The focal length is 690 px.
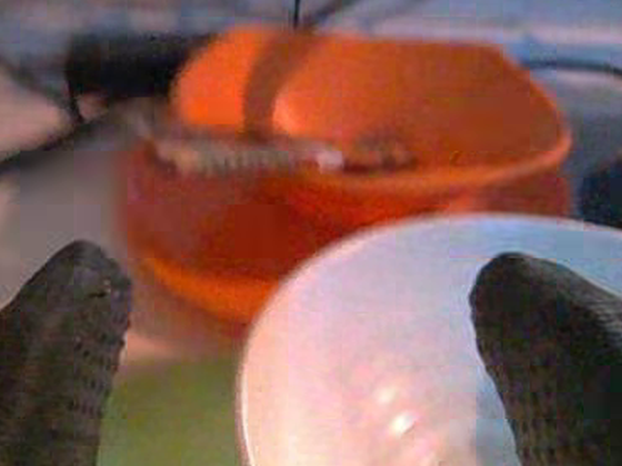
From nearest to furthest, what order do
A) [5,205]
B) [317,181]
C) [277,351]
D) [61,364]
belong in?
1. [61,364]
2. [277,351]
3. [317,181]
4. [5,205]

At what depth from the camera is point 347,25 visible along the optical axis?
491 millimetres

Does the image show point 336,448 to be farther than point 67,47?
No

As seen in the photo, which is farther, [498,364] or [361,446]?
[361,446]

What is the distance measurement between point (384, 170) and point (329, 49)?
0.305 ft

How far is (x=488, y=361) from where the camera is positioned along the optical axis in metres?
0.10

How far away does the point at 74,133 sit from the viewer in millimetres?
393

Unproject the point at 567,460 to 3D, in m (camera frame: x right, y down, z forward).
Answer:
(0.029, 0.026, 0.080)

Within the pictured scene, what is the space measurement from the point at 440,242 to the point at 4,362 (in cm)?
17.7

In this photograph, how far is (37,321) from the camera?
0.07 metres

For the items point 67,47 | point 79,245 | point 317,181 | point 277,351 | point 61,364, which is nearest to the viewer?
point 61,364

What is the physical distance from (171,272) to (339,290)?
9.4 centimetres

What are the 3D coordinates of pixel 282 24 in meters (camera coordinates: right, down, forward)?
(-0.020, -0.145, 0.473)

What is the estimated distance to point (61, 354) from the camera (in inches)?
2.82

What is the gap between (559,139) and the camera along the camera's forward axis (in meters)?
0.32

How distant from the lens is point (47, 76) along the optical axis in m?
0.45

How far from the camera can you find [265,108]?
385 millimetres

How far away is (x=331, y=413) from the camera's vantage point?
20.5 cm

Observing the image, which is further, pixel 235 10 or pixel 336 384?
pixel 235 10

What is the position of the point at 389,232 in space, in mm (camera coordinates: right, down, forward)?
(25, 0, 225)

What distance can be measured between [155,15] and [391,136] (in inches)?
7.84

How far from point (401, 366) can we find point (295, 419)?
1.95 inches

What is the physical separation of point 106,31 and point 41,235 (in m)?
0.20
